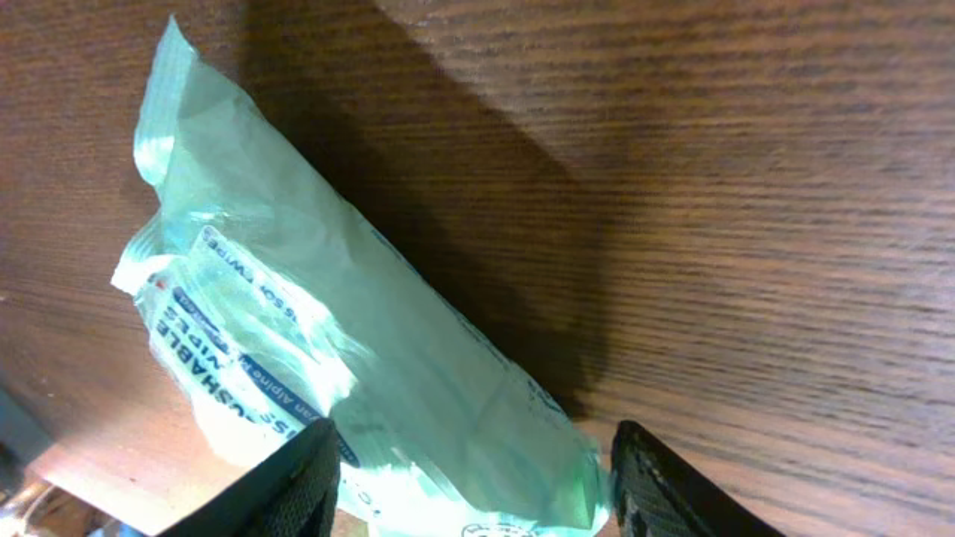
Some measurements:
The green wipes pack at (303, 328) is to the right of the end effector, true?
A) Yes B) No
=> B
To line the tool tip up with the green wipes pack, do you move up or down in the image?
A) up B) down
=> A
